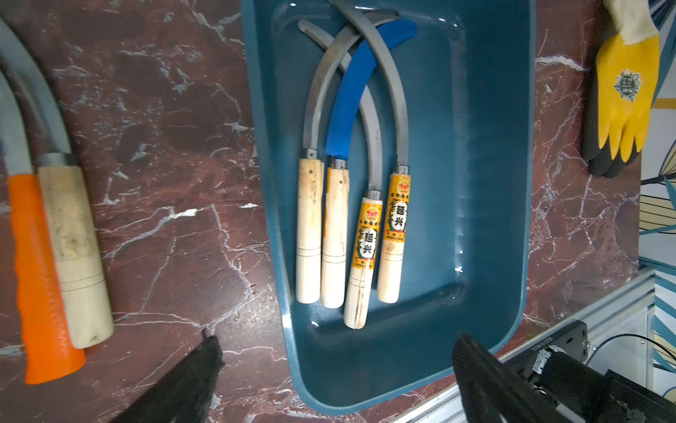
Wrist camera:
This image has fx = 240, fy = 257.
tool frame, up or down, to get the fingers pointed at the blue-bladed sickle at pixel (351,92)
Up.

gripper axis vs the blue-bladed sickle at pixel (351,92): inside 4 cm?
Nope.

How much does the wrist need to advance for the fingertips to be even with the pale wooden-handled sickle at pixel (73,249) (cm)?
8.0 cm.

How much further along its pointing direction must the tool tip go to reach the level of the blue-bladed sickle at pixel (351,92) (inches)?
7.4 in.

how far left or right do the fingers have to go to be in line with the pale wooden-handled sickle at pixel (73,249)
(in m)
Left 0.192 m.

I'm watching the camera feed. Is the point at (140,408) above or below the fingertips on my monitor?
Below.

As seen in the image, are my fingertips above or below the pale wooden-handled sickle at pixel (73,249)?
Below.

